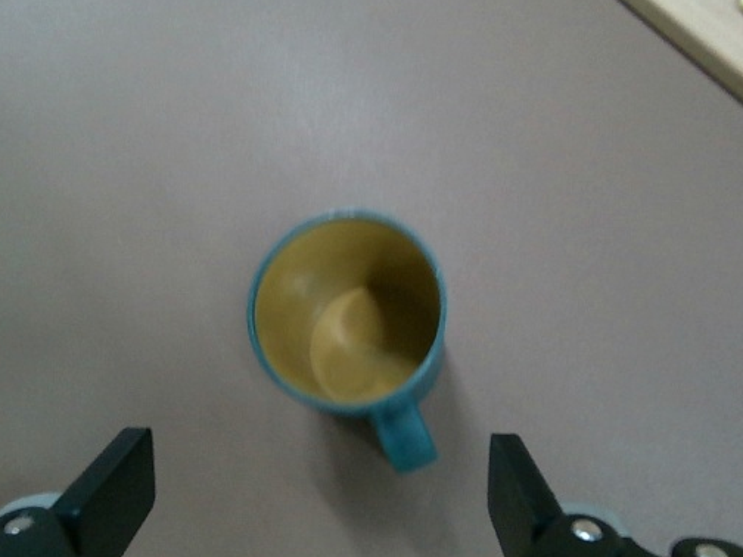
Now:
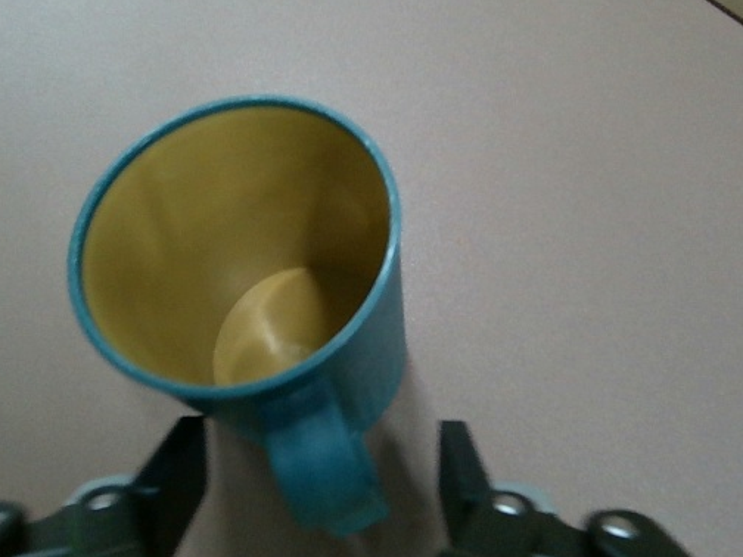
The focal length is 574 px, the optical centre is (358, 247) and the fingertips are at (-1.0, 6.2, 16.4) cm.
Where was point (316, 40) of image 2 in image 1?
[350, 89]
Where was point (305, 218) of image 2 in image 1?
[367, 265]
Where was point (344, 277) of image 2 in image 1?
[395, 293]
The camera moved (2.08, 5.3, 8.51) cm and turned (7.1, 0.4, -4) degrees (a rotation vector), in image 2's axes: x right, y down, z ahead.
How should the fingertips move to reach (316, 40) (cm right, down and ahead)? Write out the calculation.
Same point in image 1: (350, 89)
Lens distortion: small
Without the rotation = (350, 89) rotated by (-7.1, -0.4, 4) degrees = (355, 163)
Disparity in y = 163 - 40 = 123 px
Pixels from centre = 163 - 247 = -84 px
Depth = (focal length * move down - pixels from centre * move ahead) / disparity = (574 * 5.3 - (-84) * 8.51) / 123 = (3042.2 - (-714.84)) / 123 = 3757.04 / 123 = 30.5 cm
Right of the camera = (x - centre x) * depth / focal length = (316 - 358) * 30.5 / 574 = -2.2 cm
Down from the camera = (y - centre y) * depth / focal length = (40 - 247) * 30.5 / 574 = -11.0 cm
Offset = (right, down, depth) - fingertips = (-2.2, -11.0, 30.5) - (-1.0, 6.2, 16.4) = (-1.2, -17.2, 14.1) cm
If I closed now, would that point be between the fingertips? no
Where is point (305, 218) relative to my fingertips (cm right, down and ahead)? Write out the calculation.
Same point in image 1: (367, 265)
Lens distortion: small
Without the rotation = (367, 265) rotated by (-7.1, -0.4, 4) degrees = (359, 337)
Disparity in y = 337 - 218 = 119 px
Pixels from centre = 337 - 247 = 90 px
Depth = (focal length * move down - pixels from centre * move ahead) / disparity = (574 * 5.3 - 90 * 8.51) / 119 = (3042.2 - 765.9) / 119 = 2276.3 / 119 = 19.1 cm
Right of the camera = (x - centre x) * depth / focal length = (305 - 358) * 19.1 / 574 = -1.8 cm
Down from the camera = (y - centre y) * depth / focal length = (218 - 247) * 19.1 / 574 = -1.0 cm
Offset = (right, down, depth) - fingertips = (-1.8, -1.0, 19.1) - (-1.0, 6.2, 16.4) = (-0.8, -7.2, 2.7) cm
If I closed now, would that point be between the fingertips? no
